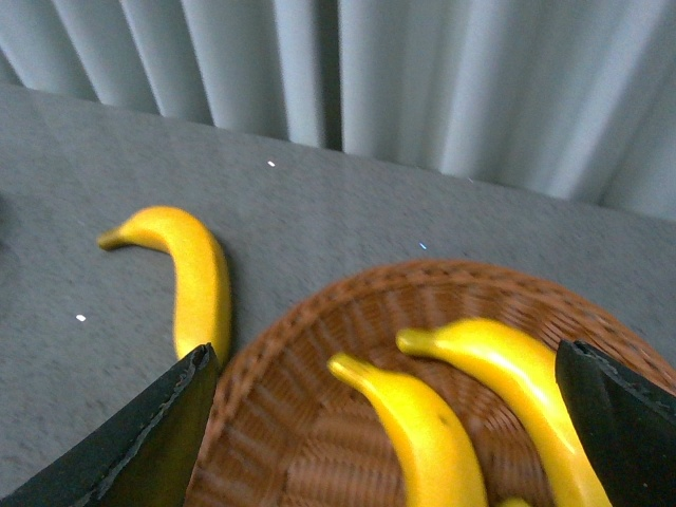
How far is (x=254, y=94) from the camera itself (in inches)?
19.77

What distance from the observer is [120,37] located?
0.506 m

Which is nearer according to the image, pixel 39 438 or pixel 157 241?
pixel 39 438

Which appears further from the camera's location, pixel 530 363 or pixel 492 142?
pixel 492 142

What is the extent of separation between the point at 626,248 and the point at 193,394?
1.284ft

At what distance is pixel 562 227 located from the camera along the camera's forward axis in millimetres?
380

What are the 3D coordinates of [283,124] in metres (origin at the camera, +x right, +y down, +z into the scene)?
(-0.069, -0.168, 0.526)

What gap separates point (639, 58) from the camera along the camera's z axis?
0.319 m

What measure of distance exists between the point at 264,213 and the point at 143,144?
0.207 meters

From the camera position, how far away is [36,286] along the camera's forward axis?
0.351 m

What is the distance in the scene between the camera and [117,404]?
10.95 inches

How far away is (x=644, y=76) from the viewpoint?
1.094 feet

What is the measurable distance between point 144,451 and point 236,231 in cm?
33.2

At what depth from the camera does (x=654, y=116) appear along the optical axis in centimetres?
37.3

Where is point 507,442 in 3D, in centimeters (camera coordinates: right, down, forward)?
(9.9, 10.8, 24.5)

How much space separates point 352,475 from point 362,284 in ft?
0.361

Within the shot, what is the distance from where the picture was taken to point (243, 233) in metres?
0.388

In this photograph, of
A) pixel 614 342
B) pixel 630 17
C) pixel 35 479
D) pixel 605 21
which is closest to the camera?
pixel 35 479

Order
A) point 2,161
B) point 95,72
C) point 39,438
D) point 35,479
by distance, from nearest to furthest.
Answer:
point 35,479, point 39,438, point 2,161, point 95,72

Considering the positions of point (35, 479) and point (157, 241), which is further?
point (157, 241)

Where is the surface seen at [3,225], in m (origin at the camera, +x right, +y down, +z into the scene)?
(-0.327, -0.032, 0.407)

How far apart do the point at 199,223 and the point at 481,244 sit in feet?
0.792

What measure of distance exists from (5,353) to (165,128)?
317 millimetres
